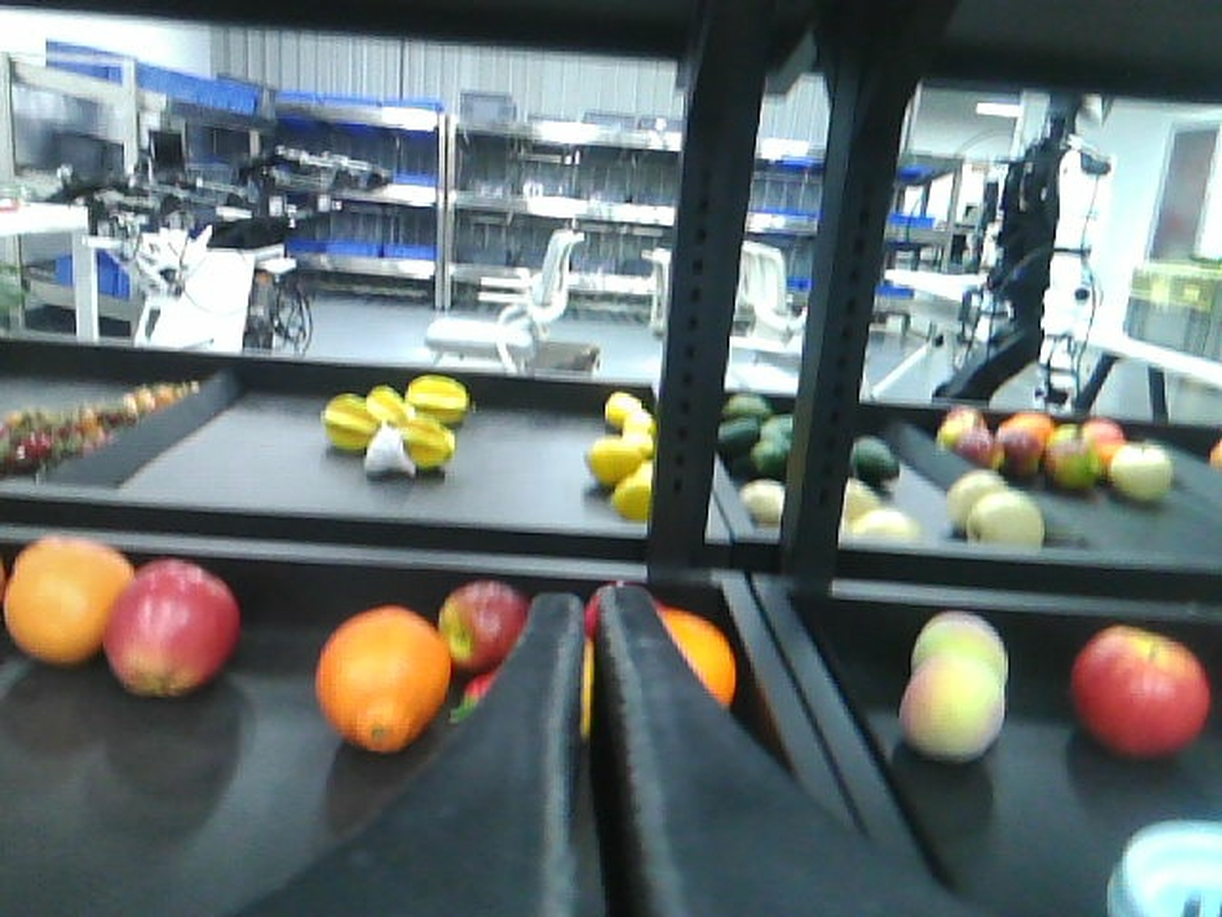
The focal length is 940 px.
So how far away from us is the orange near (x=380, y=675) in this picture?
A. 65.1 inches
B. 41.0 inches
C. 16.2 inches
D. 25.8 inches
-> D.
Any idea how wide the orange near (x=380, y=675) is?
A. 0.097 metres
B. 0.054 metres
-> A.
